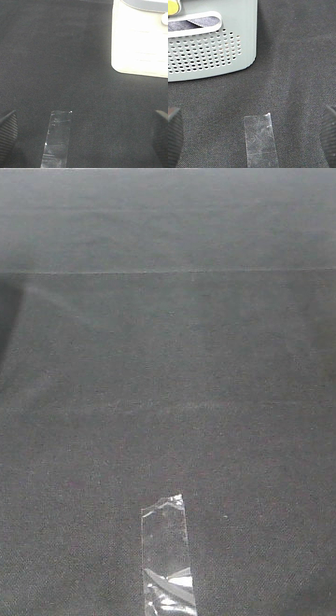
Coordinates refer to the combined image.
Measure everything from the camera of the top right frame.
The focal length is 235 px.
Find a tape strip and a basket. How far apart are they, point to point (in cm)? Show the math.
Tape strip: at (262, 149), depth ≈ 35.6 cm
Basket: at (185, 53), depth ≈ 37.6 cm
Difference in the image plane ≈ 18.9 cm
Depth difference = 37.6 − 35.6 = 2.0 cm
Distance = √(difference in the image plane² + depth difference²) = √(18.9² + 2.0²) = 19.0 cm
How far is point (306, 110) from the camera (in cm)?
39.4
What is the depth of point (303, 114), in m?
0.390
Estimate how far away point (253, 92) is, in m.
0.420
